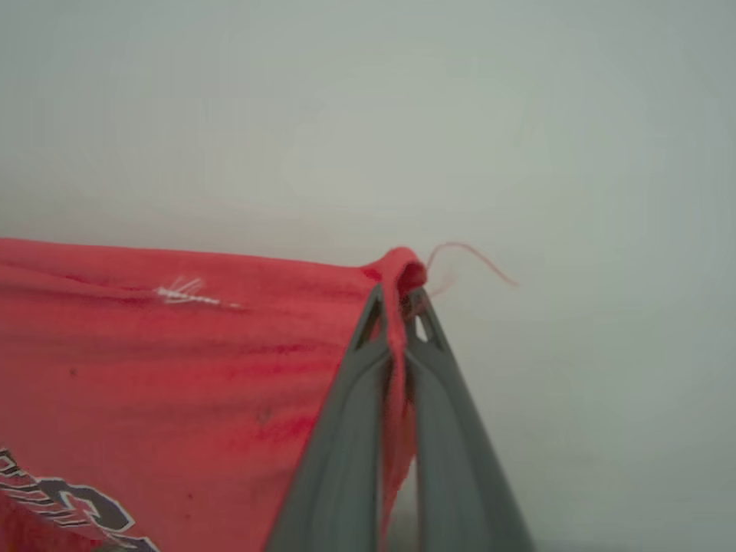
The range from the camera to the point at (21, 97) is 25.6 centimeters.
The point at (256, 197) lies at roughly 25.4 centimeters from the camera.
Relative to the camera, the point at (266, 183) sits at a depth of 24.9 centimeters.
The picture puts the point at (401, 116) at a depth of 21.7 centimeters.
